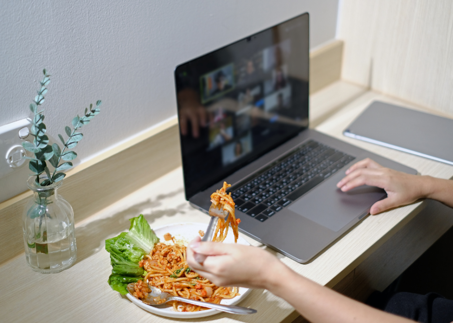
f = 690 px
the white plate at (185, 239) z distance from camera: 99.7 cm
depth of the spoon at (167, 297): 89.8 cm
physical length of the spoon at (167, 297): 16.8 cm
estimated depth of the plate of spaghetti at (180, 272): 92.7 cm
